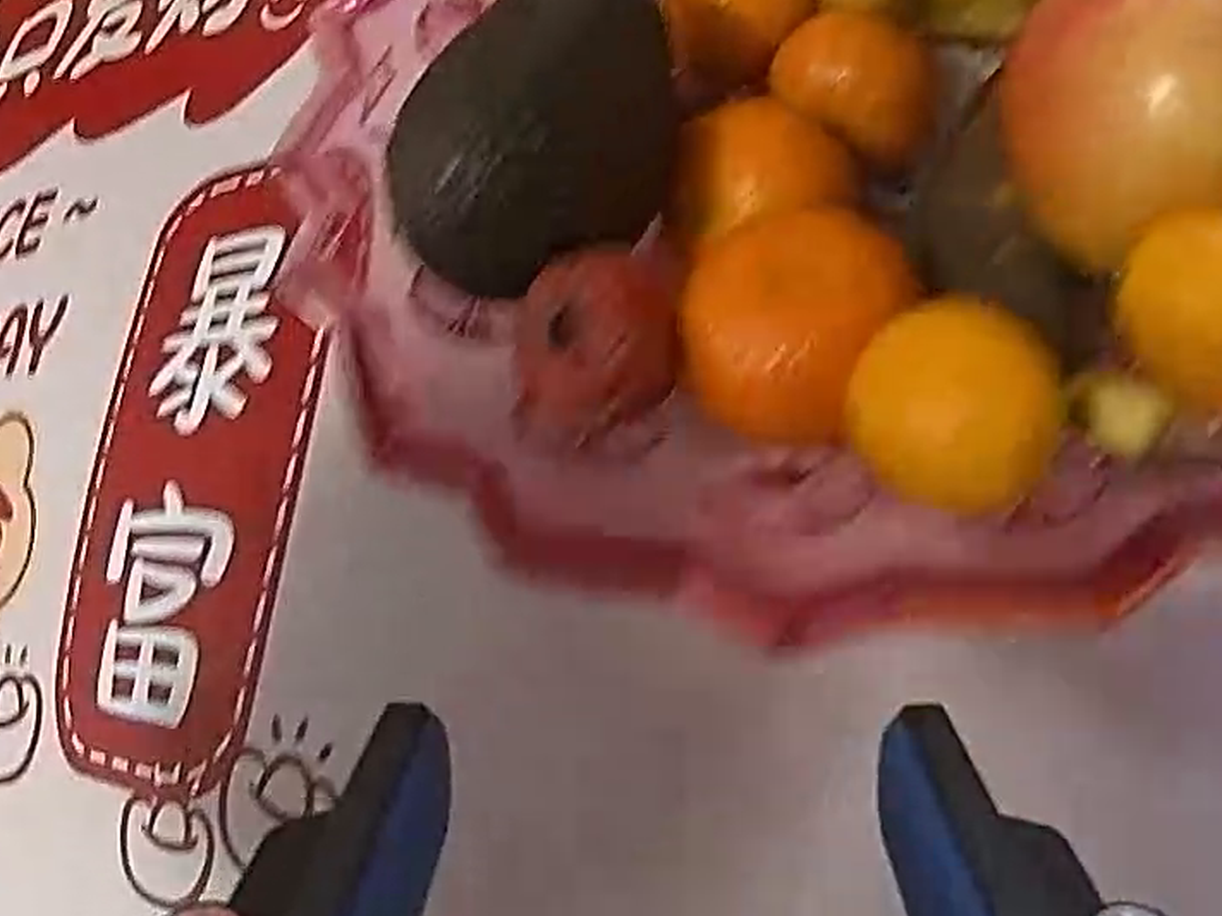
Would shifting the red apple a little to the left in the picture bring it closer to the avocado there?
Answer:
yes
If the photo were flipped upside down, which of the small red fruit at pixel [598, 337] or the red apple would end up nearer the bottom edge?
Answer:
the red apple
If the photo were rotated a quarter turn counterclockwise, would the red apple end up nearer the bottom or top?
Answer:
top
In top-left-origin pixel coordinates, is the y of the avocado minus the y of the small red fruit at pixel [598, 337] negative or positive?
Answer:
negative
